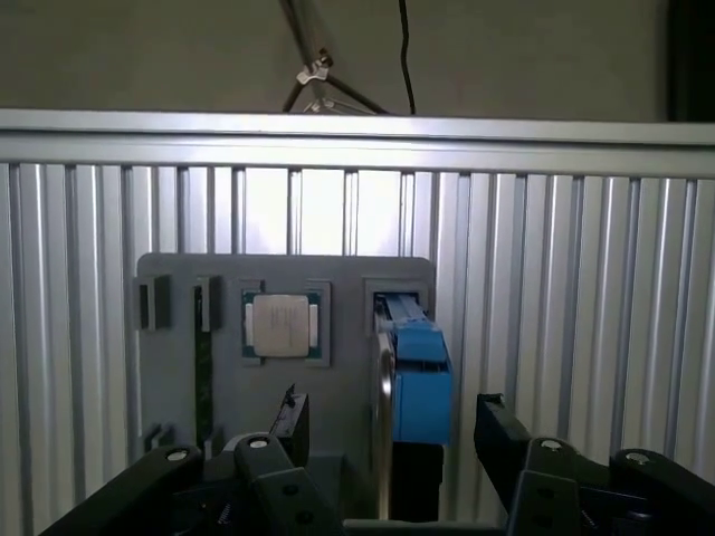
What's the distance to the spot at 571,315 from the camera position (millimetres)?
From the viewpoint of this photo, the spot at 571,315 is 317 mm away.

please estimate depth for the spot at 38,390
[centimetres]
In camera coordinates, the spot at 38,390 has a depth of 31.7 cm.

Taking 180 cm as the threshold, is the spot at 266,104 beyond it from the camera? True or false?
false

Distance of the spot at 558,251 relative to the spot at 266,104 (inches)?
In the real scene, the spot at 266,104 and the spot at 558,251 are separated by 37.3 in, point to point.

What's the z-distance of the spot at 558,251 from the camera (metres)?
In camera coordinates, the spot at 558,251 has a depth of 0.314 m.

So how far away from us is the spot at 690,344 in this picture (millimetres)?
Seen from the camera, the spot at 690,344 lies at a depth of 318 mm.

